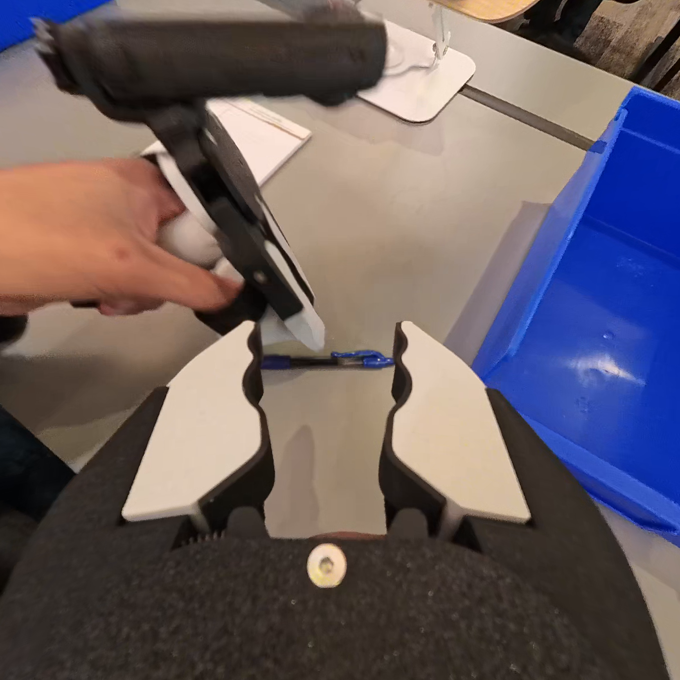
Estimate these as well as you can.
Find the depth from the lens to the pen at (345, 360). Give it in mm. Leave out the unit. 265
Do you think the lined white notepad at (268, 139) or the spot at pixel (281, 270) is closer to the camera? spot at pixel (281, 270)
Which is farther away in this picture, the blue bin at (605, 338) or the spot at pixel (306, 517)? blue bin at (605, 338)
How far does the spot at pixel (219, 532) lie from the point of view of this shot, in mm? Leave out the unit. 65
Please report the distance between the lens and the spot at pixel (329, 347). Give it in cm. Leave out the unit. 27.1
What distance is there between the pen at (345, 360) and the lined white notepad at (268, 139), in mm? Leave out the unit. 278
